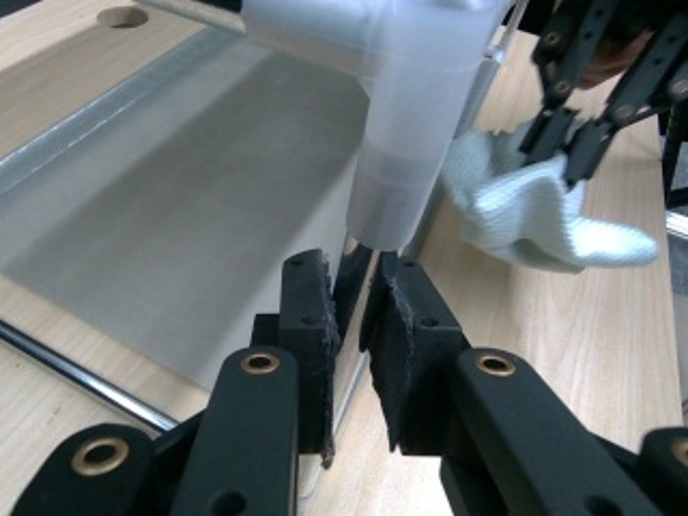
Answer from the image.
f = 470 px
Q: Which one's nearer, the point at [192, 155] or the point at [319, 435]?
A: point at [319, 435]
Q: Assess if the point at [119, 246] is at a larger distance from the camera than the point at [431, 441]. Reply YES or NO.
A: YES
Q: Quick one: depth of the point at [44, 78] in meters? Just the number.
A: 0.364
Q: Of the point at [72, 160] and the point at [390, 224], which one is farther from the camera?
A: point at [72, 160]
